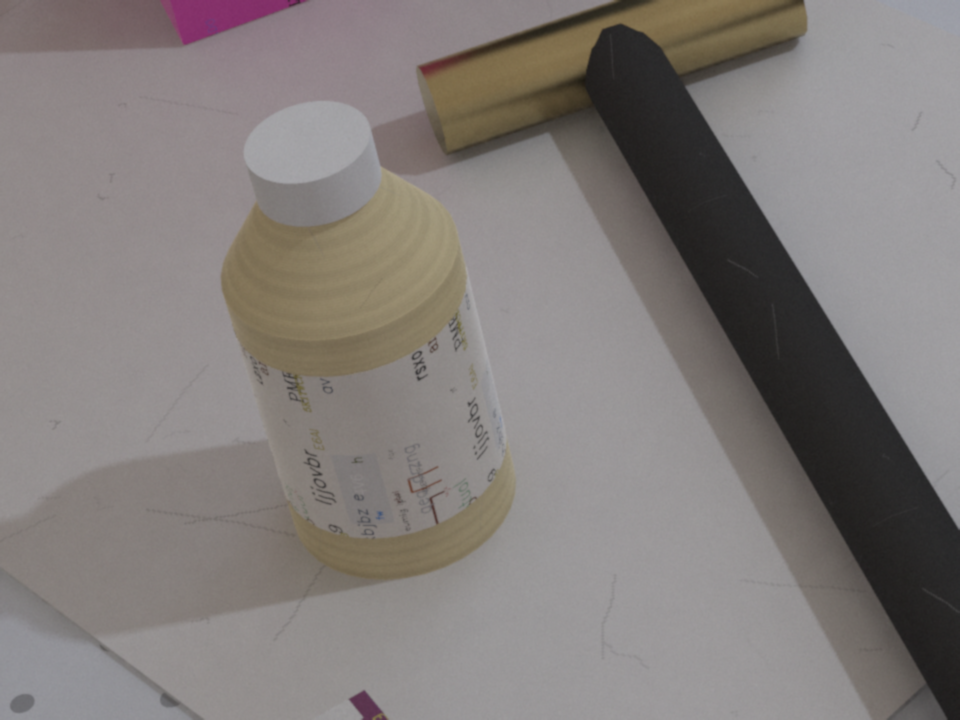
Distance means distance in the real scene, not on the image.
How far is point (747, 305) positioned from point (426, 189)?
5.18 inches

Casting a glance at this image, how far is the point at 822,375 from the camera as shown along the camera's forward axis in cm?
78.6

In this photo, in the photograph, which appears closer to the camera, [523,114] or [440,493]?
[440,493]

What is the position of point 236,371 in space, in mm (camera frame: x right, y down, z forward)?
(-66, 3, 866)

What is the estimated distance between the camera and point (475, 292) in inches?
34.33

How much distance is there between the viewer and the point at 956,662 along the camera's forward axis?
0.713 meters

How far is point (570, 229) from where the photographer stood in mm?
884

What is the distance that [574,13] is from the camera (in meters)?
0.917

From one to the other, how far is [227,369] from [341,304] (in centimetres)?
13.1

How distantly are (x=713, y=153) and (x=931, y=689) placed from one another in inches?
7.62

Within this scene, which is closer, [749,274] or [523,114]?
[749,274]

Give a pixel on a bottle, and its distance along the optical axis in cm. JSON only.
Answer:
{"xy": [364, 352], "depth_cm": 74.6}

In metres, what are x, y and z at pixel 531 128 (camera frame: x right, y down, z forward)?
(0.015, -0.067, 0.921)

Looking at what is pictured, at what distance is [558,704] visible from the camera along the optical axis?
75.7 centimetres

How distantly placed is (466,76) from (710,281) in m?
0.114

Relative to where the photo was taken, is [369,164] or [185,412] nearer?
[369,164]

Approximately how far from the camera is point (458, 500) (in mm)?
786

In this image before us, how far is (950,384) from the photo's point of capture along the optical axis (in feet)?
2.666
